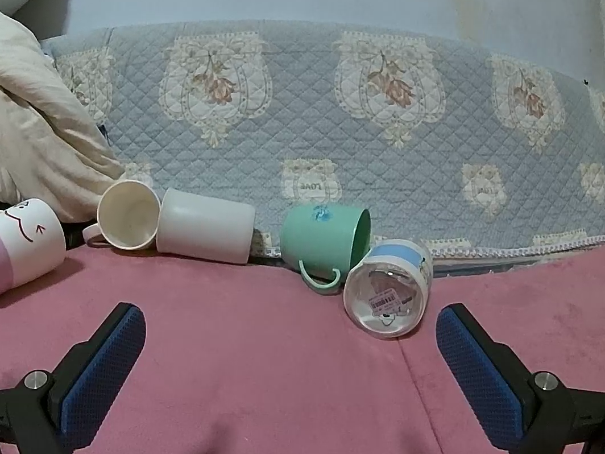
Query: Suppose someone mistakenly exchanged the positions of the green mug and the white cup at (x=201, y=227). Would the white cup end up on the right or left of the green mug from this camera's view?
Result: right
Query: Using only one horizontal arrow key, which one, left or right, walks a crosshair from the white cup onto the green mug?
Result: right
